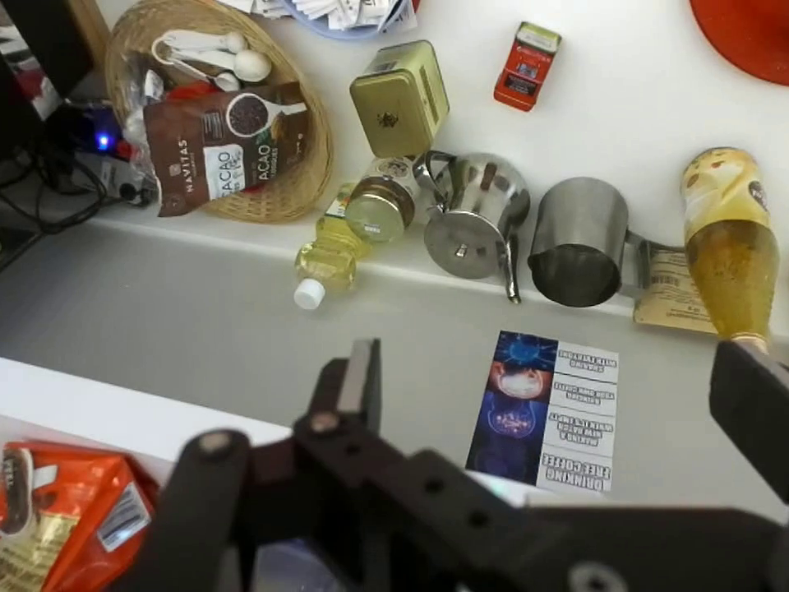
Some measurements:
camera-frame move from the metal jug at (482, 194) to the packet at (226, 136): 28 cm left, 7 cm up and 2 cm forward
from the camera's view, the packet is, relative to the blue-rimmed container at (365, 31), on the left.
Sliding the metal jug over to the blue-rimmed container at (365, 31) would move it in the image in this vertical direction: up.
